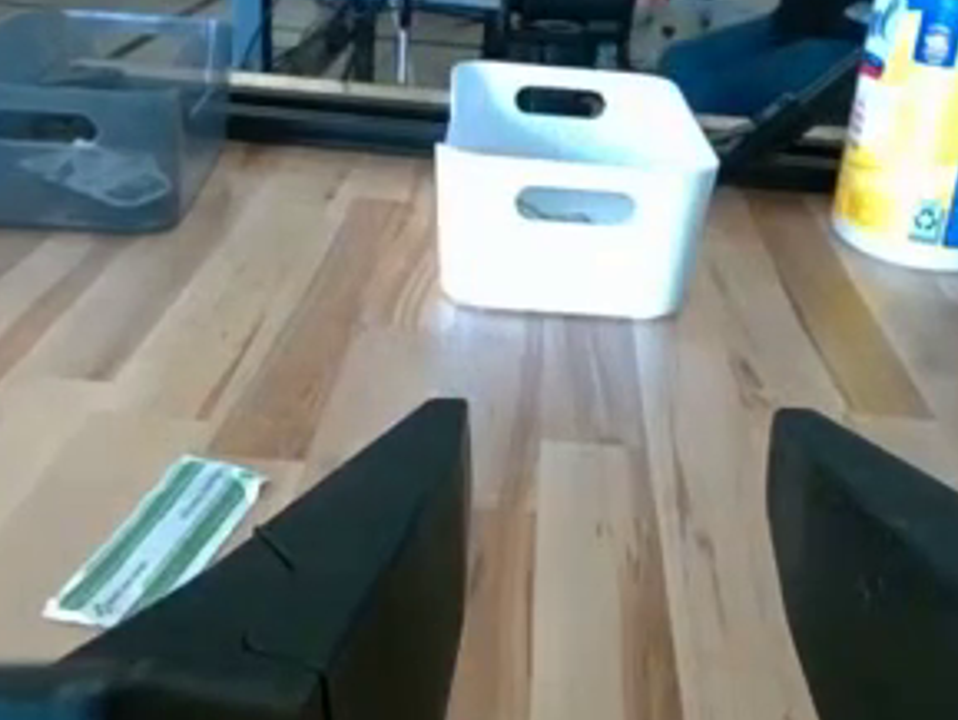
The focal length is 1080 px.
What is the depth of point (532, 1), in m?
0.694
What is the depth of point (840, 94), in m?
0.752
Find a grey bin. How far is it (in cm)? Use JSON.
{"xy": [67, 97], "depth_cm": 53.6}
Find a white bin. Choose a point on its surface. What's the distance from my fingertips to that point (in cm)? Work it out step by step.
Where the fingertips would meet: at (644, 464), depth ≈ 11.0 cm
White bin: at (532, 187), depth ≈ 51.6 cm
Forward = object depth − fingertip depth = 51.6 − 11.0 = 40.6 cm
Right of the fingertips ≈ -1.6 cm
Down from the fingertips ≈ -6.2 cm
Total distance = √(forward² + right² + down²) = √(40.6² + (-1.6)² + (-6.2)²) = 41.1 cm
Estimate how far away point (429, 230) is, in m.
0.637
